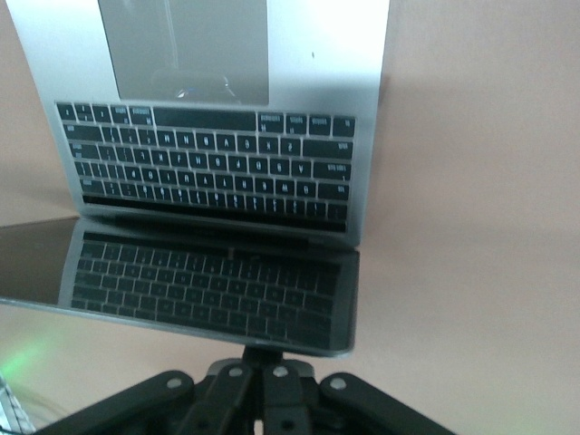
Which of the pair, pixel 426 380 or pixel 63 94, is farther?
pixel 426 380

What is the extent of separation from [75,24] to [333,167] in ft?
0.785

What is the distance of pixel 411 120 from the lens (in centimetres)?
26.9

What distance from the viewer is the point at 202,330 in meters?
0.207

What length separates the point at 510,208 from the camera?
285mm

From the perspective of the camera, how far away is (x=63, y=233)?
33.5 cm

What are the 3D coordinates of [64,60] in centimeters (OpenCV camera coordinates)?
(-19.5, -13.6, 29.8)

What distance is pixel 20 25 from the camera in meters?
0.293

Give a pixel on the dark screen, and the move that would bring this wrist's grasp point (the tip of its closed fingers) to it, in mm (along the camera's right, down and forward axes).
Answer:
[209,285], offset (-49, -11, 92)

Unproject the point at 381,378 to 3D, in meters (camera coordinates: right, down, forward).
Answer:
(0.104, 0.186, 0.407)

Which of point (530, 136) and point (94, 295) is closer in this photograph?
point (94, 295)

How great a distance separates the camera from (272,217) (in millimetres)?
328

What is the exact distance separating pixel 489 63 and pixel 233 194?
226mm

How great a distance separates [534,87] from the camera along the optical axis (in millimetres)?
243

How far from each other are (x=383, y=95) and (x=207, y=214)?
191 millimetres

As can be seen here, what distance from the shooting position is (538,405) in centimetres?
37.6

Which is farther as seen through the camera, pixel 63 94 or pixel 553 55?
pixel 63 94

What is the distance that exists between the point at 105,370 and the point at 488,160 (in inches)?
22.53
